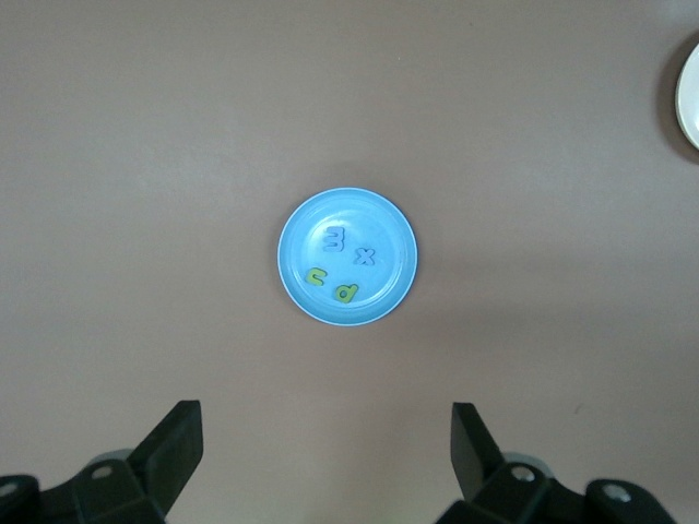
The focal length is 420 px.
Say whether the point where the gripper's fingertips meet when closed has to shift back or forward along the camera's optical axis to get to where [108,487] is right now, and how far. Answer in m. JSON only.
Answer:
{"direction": "back", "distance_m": 0.065}

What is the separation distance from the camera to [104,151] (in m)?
0.609

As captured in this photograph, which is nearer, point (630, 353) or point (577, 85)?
point (577, 85)

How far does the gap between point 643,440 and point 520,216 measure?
42.1cm

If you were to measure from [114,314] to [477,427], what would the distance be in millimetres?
652

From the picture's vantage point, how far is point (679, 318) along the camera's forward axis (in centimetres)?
65.1

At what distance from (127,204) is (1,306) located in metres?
0.253

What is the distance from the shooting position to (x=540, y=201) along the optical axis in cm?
62.5

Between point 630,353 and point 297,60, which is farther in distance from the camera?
point 630,353

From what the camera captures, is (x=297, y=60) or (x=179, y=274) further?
(x=179, y=274)

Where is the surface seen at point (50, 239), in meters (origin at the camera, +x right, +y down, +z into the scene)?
(-0.450, -0.040, 0.625)

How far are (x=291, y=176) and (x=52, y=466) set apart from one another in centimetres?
60.1

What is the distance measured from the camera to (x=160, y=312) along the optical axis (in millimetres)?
642

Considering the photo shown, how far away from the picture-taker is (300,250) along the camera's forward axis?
0.625 meters

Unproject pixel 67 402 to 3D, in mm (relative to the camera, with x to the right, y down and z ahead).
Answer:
(-449, 213, 659)

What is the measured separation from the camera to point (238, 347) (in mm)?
650

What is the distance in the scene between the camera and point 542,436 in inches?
26.54

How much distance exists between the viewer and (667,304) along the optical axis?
64.8cm

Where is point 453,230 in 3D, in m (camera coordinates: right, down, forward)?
(0.150, -0.053, 0.629)

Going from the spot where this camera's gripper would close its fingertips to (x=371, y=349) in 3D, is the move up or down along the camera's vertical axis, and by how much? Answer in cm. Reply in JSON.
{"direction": "down", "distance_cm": 6.6}

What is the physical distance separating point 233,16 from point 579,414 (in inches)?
31.22

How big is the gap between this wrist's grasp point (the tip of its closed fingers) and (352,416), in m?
0.532

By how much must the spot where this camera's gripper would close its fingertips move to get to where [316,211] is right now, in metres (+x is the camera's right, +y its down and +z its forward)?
(-0.043, -0.142, 0.449)

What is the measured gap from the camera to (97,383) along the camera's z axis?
0.656 meters

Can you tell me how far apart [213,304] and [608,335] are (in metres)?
0.612
